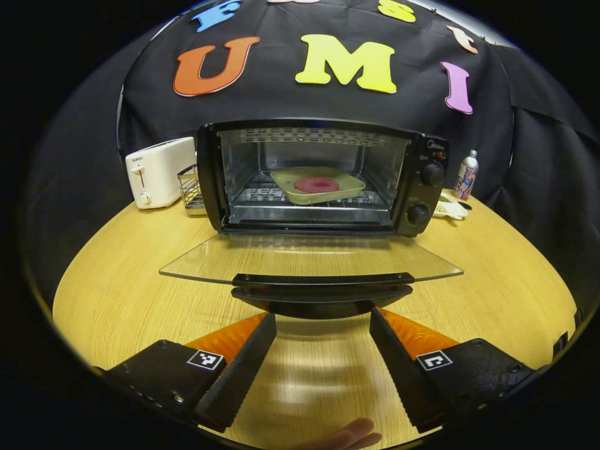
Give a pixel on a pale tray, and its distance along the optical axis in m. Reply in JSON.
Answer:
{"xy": [316, 186], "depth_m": 0.306}

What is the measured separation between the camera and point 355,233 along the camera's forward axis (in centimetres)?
27.5

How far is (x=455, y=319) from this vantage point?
0.495ft

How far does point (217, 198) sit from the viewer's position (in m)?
0.248

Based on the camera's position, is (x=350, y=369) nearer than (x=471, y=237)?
Yes

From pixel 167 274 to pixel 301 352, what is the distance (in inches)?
8.00

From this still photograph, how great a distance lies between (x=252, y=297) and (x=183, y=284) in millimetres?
147

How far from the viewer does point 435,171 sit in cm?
19.9

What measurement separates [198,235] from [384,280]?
0.287 m

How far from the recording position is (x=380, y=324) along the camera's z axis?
112mm

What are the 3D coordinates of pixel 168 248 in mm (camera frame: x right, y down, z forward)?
(-213, 40, 268)

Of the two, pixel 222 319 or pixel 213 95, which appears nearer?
pixel 222 319

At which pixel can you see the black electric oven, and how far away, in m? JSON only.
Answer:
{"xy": [422, 187], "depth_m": 0.220}

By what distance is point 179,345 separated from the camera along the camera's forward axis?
7.2 cm

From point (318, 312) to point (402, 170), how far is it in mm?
212

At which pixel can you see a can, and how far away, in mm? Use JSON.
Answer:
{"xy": [466, 175], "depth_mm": 395}

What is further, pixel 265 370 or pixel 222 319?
pixel 222 319

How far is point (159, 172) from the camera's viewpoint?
0.327m

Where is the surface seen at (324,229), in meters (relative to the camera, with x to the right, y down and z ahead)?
(0.034, 0.006, 0.274)

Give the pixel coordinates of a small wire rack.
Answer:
(190, 187)

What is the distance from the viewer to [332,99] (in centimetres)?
46.6

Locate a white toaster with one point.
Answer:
(159, 172)
